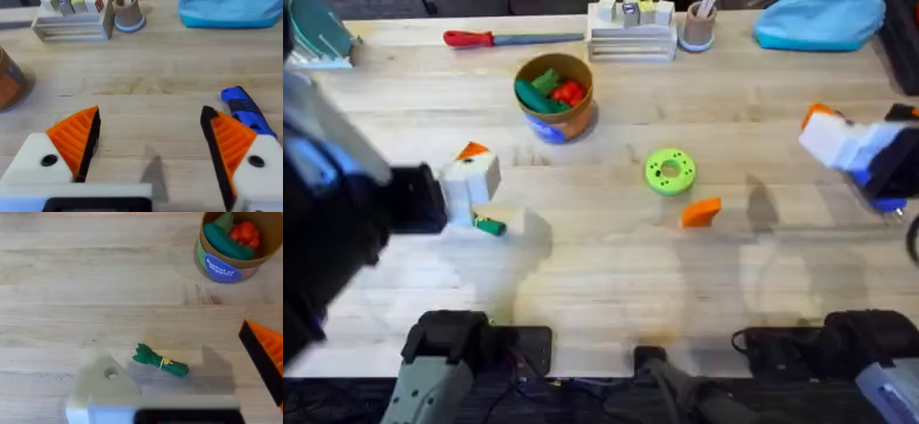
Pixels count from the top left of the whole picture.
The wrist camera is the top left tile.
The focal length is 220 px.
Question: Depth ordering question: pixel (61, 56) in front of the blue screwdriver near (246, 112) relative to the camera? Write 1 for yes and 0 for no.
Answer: 0

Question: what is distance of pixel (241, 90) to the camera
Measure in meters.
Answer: about 0.395 m

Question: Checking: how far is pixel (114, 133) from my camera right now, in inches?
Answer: about 16.9 in

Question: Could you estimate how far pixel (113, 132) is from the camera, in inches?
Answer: about 16.9 in

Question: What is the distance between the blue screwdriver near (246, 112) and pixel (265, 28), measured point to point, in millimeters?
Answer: about 255 mm

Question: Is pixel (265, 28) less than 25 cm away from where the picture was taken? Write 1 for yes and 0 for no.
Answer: 0

